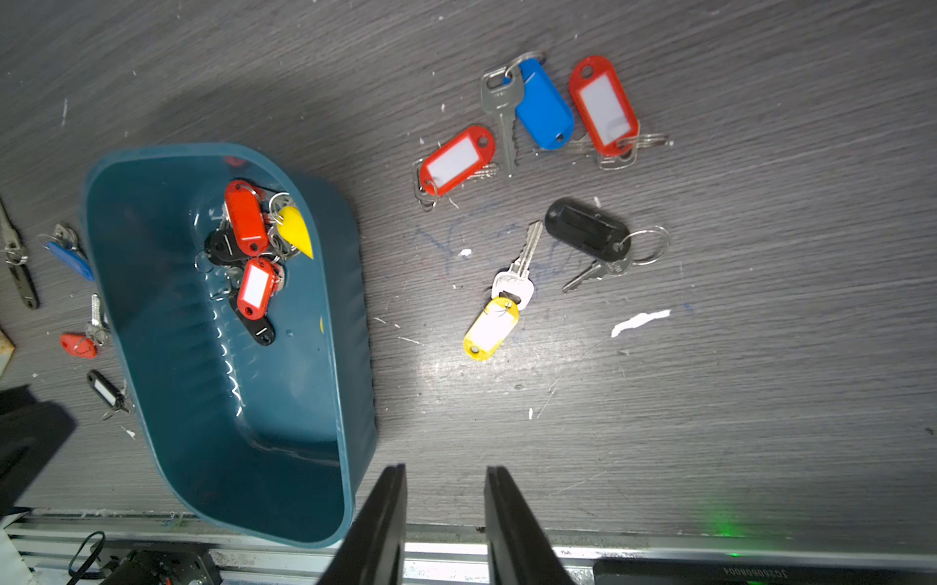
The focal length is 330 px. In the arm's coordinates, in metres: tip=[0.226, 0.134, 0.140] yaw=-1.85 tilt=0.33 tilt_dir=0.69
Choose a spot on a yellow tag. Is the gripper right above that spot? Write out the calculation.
Yellow tag: pixel (496, 321)
Going straight down, the gripper lands at: (511, 322)
Gap right in the picture ≈ -0.009 m
Gap up in the picture ≈ -0.001 m
Picture right, in the arm's axes = (cos(yaw), sin(yaw)) = (cos(-1.85), sin(-1.85)) = (-0.276, -0.961)
Picture up, in the arm's axes = (-sin(yaw), cos(yaw)) = (0.961, -0.276)
Move = gap right × picture right + gap up × picture up = -0.009 × (-0.276, -0.961) + (-0.001) × (0.961, -0.276) = (0.002, 0.009) m
Goal = tip + move = (0.226, 0.134) + (0.002, 0.009) = (0.228, 0.143) m
Length of the move = √(0.002² + 0.009²) = 0.009 m
Lined up (within 0.02 m)? 0.009 < 0.02, so yes
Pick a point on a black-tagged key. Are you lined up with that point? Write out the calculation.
Black-tagged key: pixel (577, 224)
Going straight down, the gripper lands at: (511, 322)
Gap right in the picture ≈ 0.035 m
Gap up in the picture ≈ 0.060 m
Picture right, in the arm's axes = (cos(yaw), sin(yaw)) = (cos(-1.85), sin(-1.85)) = (-0.276, -0.961)
Picture up, in the arm's axes = (-sin(yaw), cos(yaw)) = (0.961, -0.276)
Move = gap right × picture right + gap up × picture up = 0.035 × (-0.276, -0.961) + 0.060 × (0.961, -0.276) = (0.048, -0.050) m
Goal = tip + move = (0.226, 0.134) + (0.048, -0.050) = (0.274, 0.084) m
Length of the move = √(0.048² + (-0.050)²) = 0.069 m
Lined up (within 0.02 m)? 0.069 ≥ 0.02, so no
